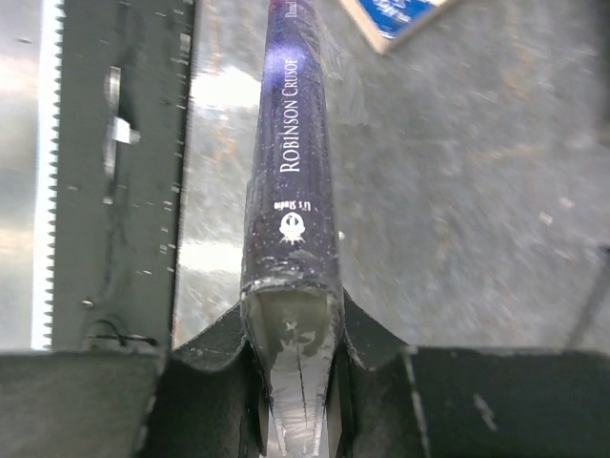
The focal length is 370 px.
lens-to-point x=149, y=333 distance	358 millimetres
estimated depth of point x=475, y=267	363 millimetres
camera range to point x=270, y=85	99 millimetres
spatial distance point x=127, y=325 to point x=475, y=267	342 millimetres
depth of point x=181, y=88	344 millimetres
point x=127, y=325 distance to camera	355 millimetres
